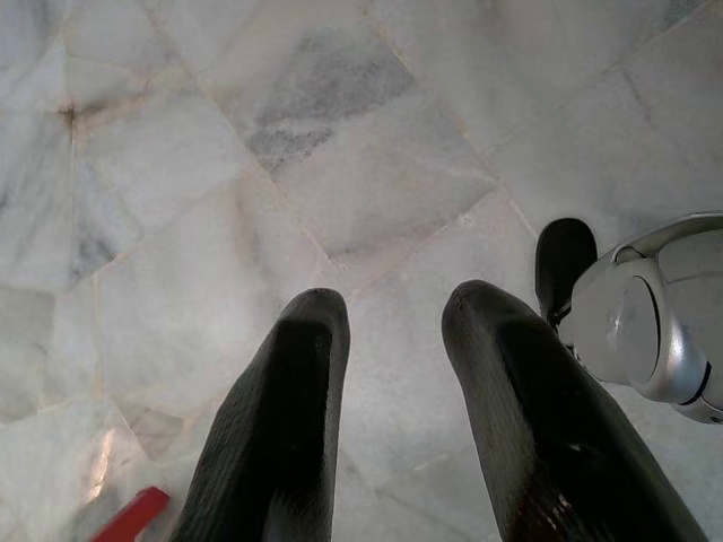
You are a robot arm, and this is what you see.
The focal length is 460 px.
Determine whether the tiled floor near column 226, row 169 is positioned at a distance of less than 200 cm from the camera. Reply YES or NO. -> YES.
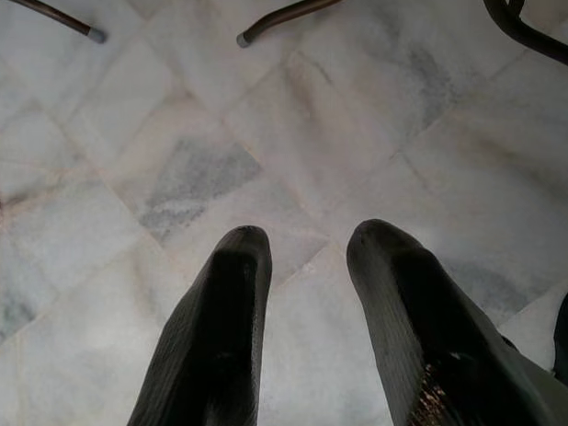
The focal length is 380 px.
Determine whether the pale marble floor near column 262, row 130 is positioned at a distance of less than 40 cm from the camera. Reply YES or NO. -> NO.
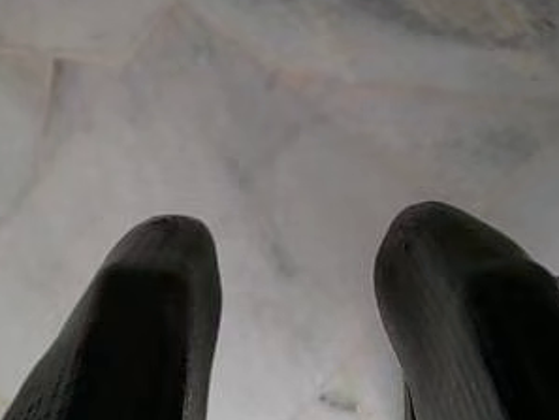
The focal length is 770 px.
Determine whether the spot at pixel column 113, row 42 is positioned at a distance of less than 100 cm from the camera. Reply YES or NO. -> YES.
